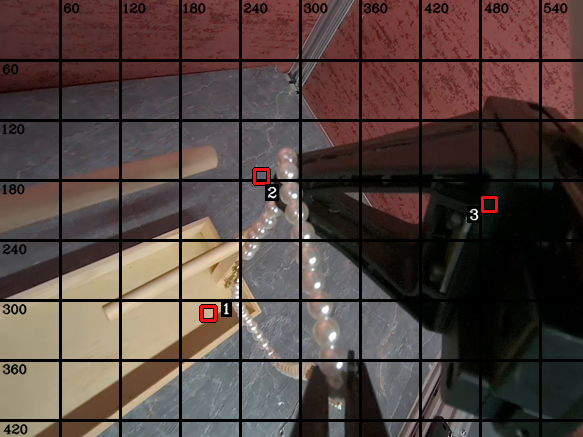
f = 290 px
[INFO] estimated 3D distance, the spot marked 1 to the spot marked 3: 416 millimetres.
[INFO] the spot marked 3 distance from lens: 70 millimetres.
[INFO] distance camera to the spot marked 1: 433 millimetres.
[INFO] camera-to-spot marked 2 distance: 562 millimetres.
